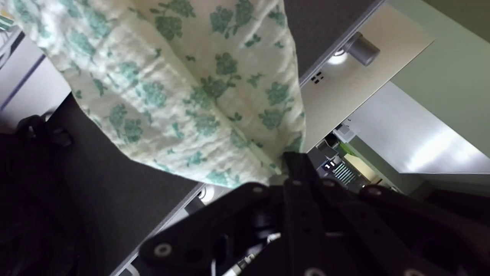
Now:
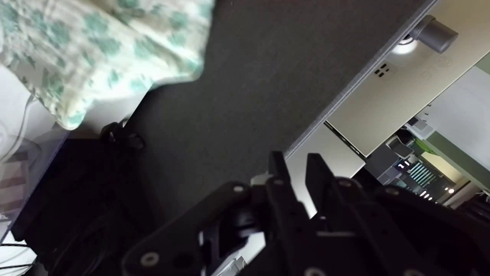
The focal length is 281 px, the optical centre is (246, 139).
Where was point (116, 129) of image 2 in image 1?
[37, 123]
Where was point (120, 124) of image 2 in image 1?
[42, 117]
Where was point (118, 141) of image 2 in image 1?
[39, 137]
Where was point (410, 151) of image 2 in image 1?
[335, 153]
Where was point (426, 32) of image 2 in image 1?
[355, 46]
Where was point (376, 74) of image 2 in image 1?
[313, 81]
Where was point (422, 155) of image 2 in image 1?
[345, 156]
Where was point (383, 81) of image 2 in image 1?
[318, 88]
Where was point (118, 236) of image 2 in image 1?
[39, 245]
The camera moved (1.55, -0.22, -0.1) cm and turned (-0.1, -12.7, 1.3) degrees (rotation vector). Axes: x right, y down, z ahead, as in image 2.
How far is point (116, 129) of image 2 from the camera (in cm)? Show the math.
Same point in image 1: (37, 123)
Lens distortion: small
Corrected for the turn = (37, 123) rotated by (0.1, 12.7, -1.3) degrees = (121, 128)
Shift in x = 121 - 116 = 5 px, too small to triangulate
Depth by eye: about 80.1 cm
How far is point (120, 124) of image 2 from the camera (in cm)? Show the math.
Same point in image 1: (42, 117)
Lens distortion: small
Corrected for the turn = (42, 117) rotated by (0.1, 12.7, -1.3) degrees = (125, 123)
Shift in x = 125 - 120 = 5 px, too small to triangulate
Depth by eye: about 81.1 cm
